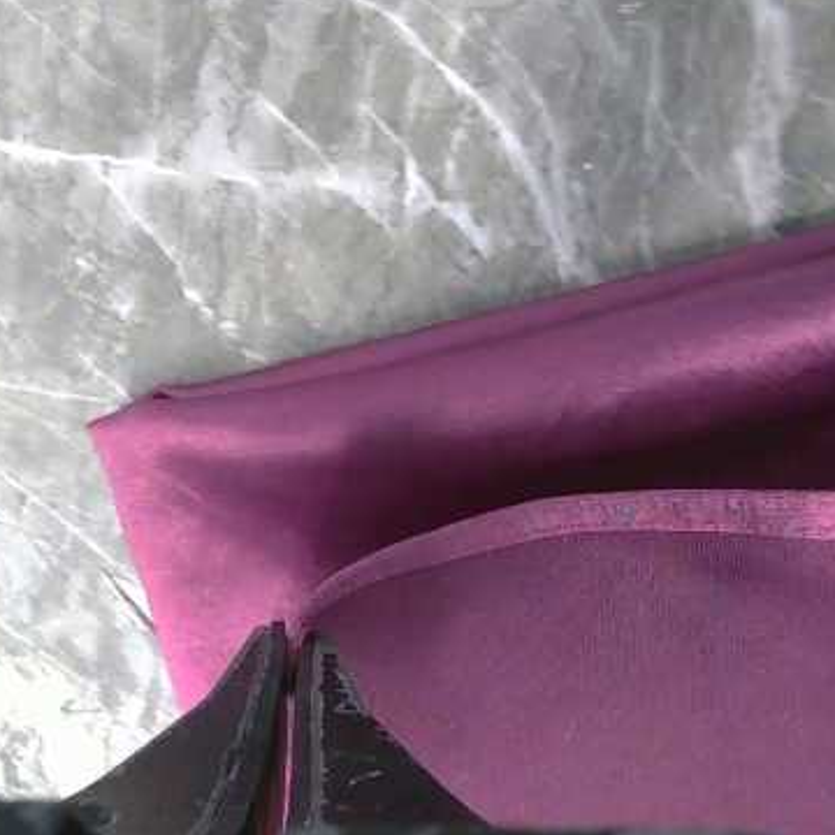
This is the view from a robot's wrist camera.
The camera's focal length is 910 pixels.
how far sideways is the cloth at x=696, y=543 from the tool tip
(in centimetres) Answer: right 6.9cm
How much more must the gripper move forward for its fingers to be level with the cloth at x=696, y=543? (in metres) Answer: ~0.021m
